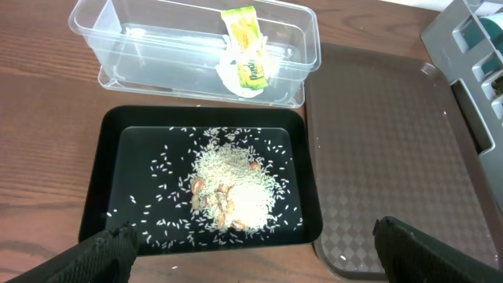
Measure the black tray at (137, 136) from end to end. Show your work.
True size ≈ 27.7 cm
Endpoints: (90, 180), (313, 180)
Apparent size = 313 - 90 = 223 px
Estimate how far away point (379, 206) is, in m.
0.37
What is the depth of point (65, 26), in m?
0.43
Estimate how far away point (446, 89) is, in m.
0.50
